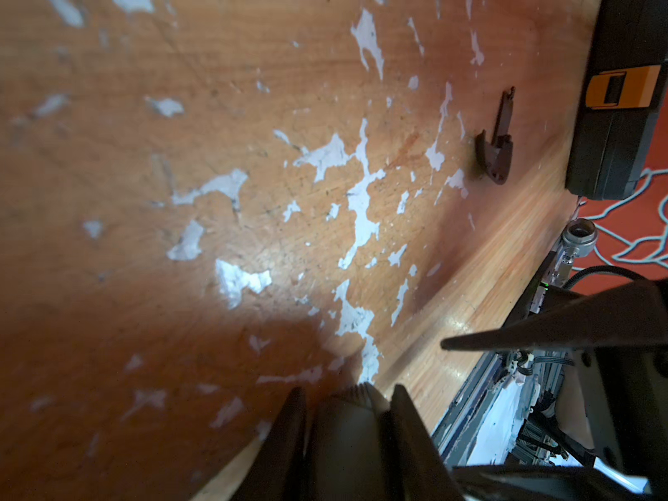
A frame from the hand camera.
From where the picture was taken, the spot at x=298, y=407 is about 8.4 cm away.
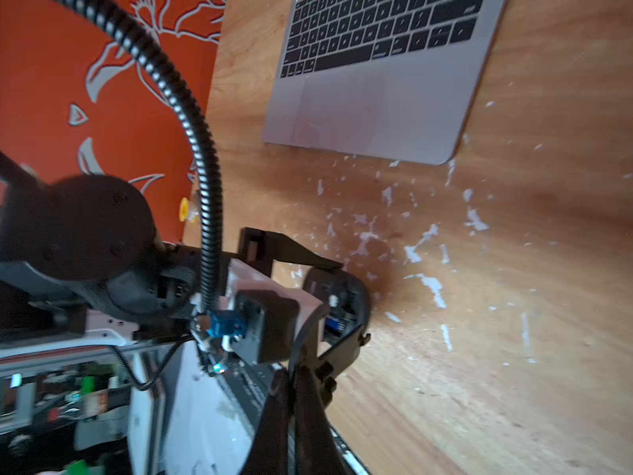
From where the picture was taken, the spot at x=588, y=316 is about 17.3 cm away.
